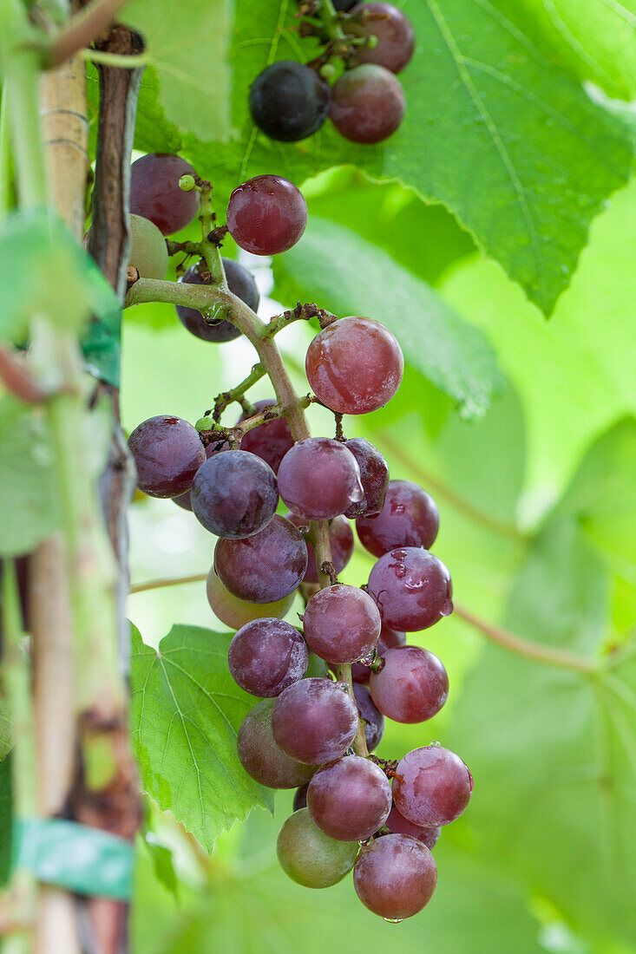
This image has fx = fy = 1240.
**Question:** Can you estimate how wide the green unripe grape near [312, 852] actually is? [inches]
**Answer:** ~0.6 in

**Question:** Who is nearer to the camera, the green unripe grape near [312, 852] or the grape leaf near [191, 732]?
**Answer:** the green unripe grape

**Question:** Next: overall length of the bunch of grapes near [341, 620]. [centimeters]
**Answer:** ~14.8 cm

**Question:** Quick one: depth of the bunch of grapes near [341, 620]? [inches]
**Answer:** ~9.3 in

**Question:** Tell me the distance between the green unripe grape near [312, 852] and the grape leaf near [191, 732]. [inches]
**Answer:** ~2.6 in

